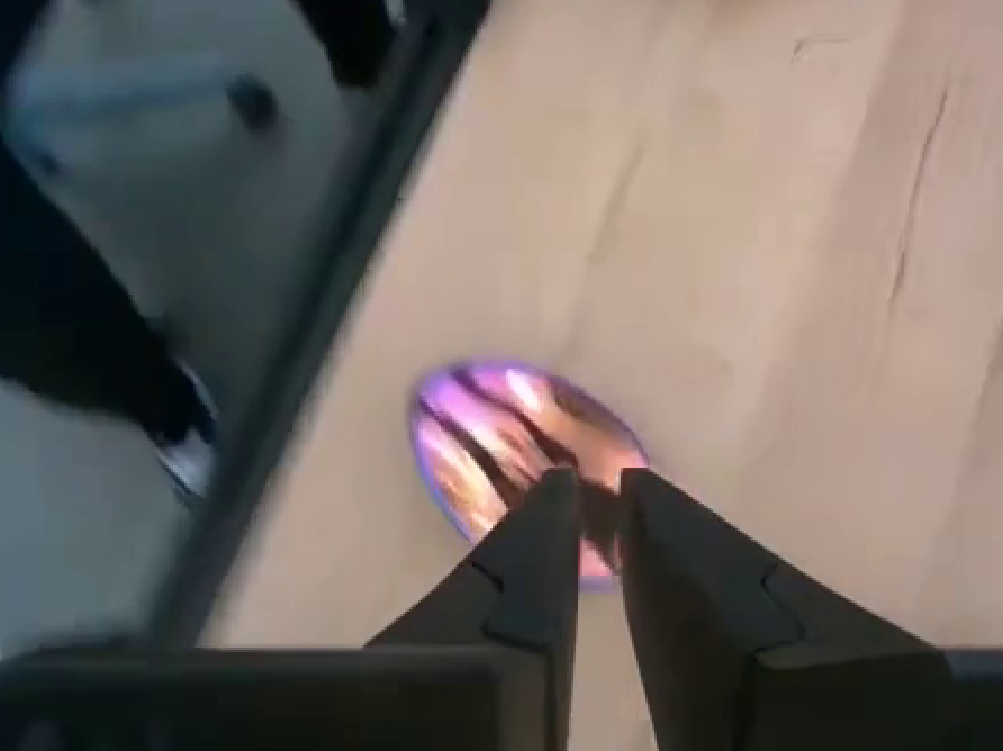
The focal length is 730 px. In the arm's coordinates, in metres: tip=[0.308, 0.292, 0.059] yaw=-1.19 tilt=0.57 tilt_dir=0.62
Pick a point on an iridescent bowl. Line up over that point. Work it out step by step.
Iridescent bowl: pixel (520, 441)
Going straight down, the gripper lands at: (622, 503)
Error right in the picture: about -0.022 m
Error up in the picture: about 0.013 m
Picture right, in the arm's axes = (cos(yaw), sin(yaw)) = (cos(-1.19), sin(-1.19)) = (0.372, -0.928)
Picture up, in the arm's axes = (-sin(yaw), cos(yaw)) = (0.928, 0.372)
Move = error right * picture right + error up * picture up = -0.022 * (0.372, -0.928) + 0.013 * (0.928, 0.372) = (0.004, 0.025) m
New position = tip + move = (0.308, 0.292) + (0.004, 0.025) = (0.312, 0.317) m
Length of the move = sqrt(0.004^2 + 0.025^2) = 0.025 m
Lined up before moving (within 0.02 m)? 0.025 >= 0.02, so no
